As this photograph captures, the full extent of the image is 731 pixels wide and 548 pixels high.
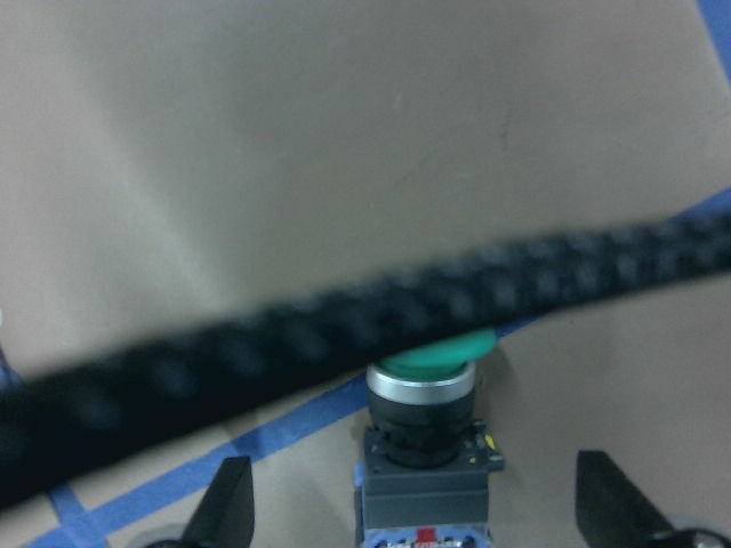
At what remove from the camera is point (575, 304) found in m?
0.164

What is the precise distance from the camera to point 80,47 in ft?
0.482

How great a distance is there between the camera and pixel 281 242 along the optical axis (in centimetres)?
15.7

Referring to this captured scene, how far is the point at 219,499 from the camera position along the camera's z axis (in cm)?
12.2

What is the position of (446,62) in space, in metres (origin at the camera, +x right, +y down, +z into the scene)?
(0.022, -0.061, 0.151)

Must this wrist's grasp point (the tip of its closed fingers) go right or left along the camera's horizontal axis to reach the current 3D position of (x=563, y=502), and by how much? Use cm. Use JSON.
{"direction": "right", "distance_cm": 5.2}

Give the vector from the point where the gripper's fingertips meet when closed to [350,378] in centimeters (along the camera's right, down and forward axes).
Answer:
(-1.8, -2.6, 0.4)

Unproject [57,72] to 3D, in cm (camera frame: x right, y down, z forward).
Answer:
(-8.7, -5.7, 14.7)

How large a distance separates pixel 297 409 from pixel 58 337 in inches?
2.93

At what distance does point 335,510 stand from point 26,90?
155 millimetres

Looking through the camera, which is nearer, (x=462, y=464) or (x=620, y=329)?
(x=462, y=464)

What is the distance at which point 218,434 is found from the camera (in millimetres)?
165

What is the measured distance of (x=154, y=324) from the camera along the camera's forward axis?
6.25 inches

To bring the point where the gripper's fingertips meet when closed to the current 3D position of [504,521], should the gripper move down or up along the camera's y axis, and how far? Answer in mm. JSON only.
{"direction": "down", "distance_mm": 24}

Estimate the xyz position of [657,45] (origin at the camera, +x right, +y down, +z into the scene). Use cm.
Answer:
(8.4, -6.7, 15.3)

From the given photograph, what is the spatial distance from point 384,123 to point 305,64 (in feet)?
0.091

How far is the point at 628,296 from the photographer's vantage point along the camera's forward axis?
16.5 cm

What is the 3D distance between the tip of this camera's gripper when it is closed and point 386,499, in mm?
24

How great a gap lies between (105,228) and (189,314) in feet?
0.113

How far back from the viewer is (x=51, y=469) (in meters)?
0.159

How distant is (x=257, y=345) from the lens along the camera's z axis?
0.525 feet

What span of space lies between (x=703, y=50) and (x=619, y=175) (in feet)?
0.139

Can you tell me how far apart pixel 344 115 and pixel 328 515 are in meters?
0.125

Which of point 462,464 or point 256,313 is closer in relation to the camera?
point 462,464
